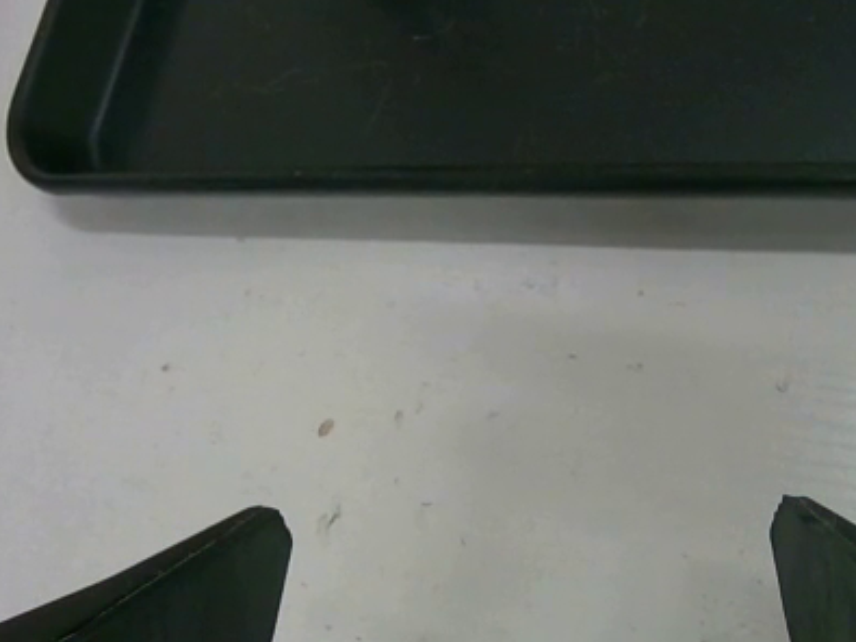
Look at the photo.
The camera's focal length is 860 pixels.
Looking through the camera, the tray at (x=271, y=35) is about 30 cm away.
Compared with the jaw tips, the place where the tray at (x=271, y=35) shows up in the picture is higher.
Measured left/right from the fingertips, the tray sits 9 cm left.
